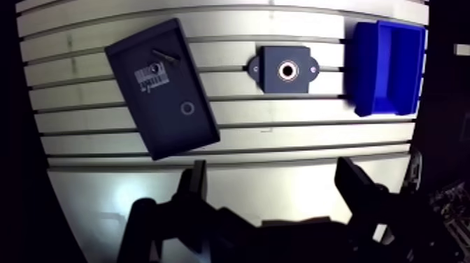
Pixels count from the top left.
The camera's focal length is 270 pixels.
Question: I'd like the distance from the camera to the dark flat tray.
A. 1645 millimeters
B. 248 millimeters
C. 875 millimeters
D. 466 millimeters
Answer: D.

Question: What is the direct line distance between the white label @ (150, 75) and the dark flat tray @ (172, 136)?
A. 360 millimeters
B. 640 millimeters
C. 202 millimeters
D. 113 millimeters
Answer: D.

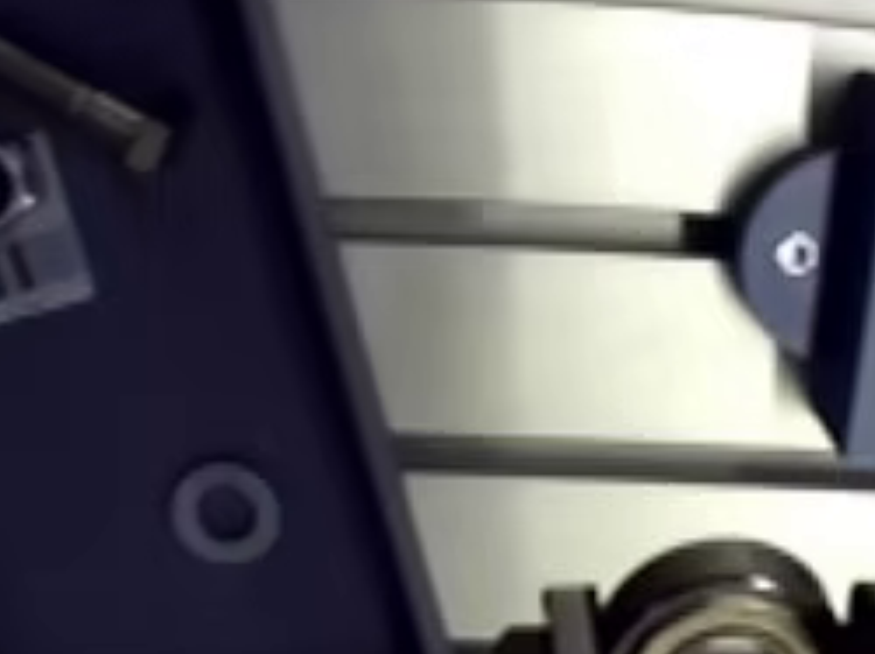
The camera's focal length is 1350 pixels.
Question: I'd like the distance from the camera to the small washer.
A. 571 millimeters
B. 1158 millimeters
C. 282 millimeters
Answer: C.

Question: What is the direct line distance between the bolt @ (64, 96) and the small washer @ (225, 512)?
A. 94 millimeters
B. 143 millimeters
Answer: A.

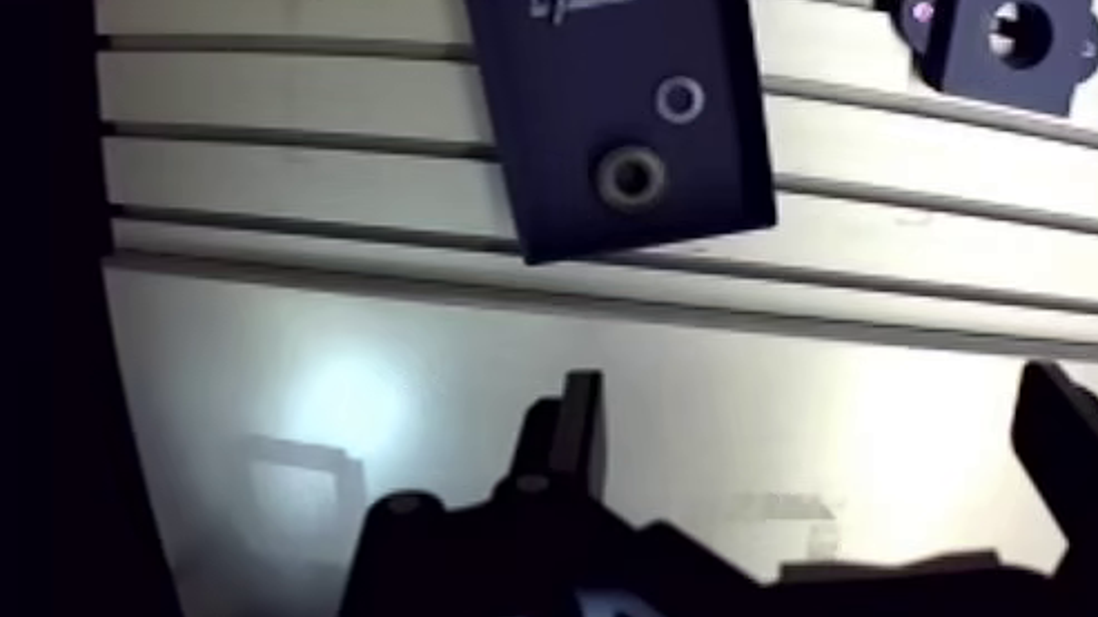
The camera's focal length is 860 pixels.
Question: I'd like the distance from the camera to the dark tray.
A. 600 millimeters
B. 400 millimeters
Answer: B.

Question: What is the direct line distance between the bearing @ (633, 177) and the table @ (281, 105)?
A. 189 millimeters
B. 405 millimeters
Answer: A.

